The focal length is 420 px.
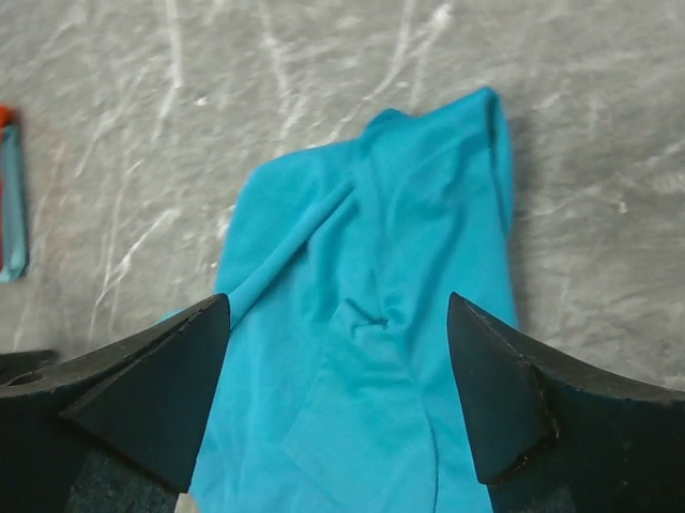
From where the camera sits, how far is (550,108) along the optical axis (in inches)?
10.92

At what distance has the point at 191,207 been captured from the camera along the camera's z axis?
0.407 m

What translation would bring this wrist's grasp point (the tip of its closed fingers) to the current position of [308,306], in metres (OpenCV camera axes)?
(-0.029, 0.024, 0.192)

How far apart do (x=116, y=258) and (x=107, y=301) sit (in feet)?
0.164

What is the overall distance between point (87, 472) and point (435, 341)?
9.36 inches

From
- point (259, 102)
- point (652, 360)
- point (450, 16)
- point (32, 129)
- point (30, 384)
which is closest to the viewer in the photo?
point (30, 384)

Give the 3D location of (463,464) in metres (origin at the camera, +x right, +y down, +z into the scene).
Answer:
(0.076, 0.142, 0.281)

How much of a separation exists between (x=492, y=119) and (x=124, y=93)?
395 millimetres

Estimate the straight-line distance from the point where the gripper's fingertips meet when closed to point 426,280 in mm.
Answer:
141

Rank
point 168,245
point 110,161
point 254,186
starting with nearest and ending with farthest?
point 254,186 → point 168,245 → point 110,161

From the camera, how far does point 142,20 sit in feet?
1.440

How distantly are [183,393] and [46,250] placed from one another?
1.682 ft

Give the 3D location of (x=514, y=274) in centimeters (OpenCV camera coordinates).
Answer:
(11.1, 1.3, 28.5)

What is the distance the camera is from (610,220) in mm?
262

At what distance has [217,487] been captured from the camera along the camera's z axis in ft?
1.225

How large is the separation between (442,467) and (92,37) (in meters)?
0.563

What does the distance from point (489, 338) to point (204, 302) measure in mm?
86

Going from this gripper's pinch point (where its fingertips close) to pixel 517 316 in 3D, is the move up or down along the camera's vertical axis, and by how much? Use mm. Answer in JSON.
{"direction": "down", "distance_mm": 23}

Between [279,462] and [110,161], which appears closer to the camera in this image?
[279,462]

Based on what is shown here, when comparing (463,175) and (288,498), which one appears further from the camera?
(288,498)

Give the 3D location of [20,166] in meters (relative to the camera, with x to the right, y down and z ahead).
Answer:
(-0.418, -0.112, 0.526)

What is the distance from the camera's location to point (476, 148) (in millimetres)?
253

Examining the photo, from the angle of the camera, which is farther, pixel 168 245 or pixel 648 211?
pixel 168 245

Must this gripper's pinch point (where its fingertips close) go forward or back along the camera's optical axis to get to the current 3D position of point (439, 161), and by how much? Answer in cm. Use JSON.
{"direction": "forward", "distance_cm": 10.9}

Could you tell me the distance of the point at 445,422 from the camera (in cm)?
28.4

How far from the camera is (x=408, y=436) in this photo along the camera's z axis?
11.84 inches

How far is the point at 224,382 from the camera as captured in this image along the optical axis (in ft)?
1.242
